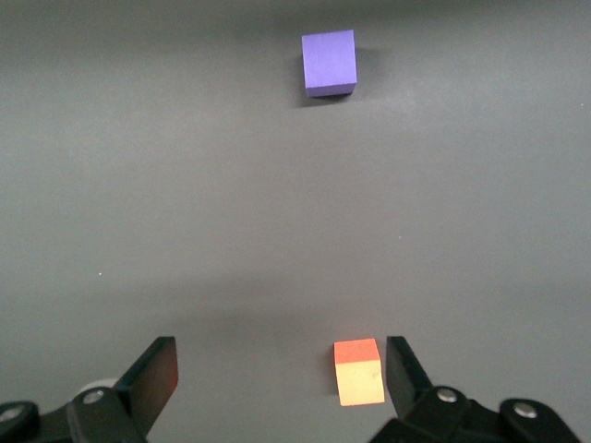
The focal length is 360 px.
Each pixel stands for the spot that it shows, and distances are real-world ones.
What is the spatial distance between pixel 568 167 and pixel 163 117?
21.82 inches

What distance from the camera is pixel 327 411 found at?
551mm

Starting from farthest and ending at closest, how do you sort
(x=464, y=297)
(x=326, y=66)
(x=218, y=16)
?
(x=464, y=297) > (x=218, y=16) > (x=326, y=66)

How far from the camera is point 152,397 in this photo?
0.129 m

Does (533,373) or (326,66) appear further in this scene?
(533,373)

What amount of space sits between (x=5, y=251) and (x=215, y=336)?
0.352m

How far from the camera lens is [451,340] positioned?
0.520m

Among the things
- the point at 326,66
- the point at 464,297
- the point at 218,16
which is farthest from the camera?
the point at 464,297

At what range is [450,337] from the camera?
51.9 centimetres

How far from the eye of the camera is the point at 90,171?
0.518 m

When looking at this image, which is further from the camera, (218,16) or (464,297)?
(464,297)

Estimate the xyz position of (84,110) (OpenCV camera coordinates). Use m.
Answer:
(-0.304, -0.161, 0.505)

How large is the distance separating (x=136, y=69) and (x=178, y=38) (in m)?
0.074

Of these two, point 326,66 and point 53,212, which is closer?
point 326,66

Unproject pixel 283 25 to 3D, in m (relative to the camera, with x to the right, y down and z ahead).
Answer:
(-0.018, -0.261, 0.470)

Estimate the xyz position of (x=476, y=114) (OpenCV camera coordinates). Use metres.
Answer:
(0.237, -0.143, 0.470)

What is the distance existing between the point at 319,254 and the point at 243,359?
8.00 inches

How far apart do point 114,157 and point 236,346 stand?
33.3 centimetres

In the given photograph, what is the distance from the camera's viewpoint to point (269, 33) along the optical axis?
18.60 inches

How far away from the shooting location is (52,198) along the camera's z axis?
1.735ft

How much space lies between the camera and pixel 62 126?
51.1 cm

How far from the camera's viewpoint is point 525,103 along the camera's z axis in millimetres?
464

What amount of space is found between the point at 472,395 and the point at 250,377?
1.100 ft
